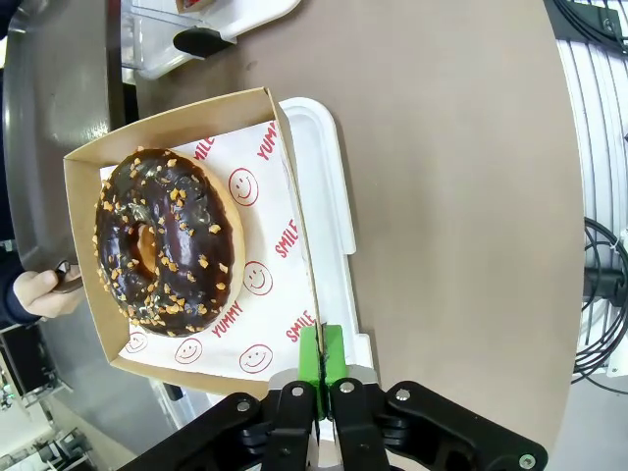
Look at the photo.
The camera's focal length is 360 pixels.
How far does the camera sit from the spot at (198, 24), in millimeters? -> 405 millimeters
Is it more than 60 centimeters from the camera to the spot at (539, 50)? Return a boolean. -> false
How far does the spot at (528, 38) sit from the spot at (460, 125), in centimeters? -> 12.4 centimeters
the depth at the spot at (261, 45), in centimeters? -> 39.7 centimeters
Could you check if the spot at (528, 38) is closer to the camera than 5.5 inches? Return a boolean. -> false
